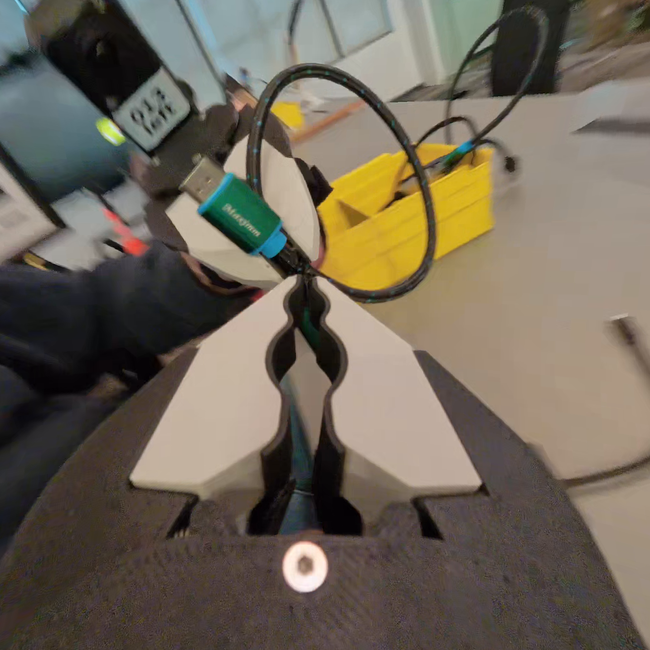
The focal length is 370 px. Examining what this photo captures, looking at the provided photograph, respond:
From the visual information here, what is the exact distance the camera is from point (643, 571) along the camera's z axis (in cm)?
20.1

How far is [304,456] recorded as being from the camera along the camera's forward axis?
0.389 metres

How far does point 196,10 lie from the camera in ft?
12.977

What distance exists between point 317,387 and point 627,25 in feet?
14.588

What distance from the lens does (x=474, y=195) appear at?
453mm

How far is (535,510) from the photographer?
6.4 centimetres

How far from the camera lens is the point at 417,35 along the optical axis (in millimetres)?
4523

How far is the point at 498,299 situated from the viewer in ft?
1.287

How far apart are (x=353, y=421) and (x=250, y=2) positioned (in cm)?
553.7

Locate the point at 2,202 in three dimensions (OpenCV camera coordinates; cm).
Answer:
(-55.7, -21.3, 59.3)

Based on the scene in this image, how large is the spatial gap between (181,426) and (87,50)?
19.6cm

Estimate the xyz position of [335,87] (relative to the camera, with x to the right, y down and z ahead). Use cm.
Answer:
(11.4, -279.5, 422.3)

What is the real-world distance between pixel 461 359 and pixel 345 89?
15.614 ft

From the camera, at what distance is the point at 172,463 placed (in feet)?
0.216

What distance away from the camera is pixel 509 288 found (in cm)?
40.0

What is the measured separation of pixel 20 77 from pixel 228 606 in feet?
13.820

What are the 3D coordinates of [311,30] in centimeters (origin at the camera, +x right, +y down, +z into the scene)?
(-17.9, -359.9, 435.3)

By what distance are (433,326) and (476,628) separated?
14.56 inches
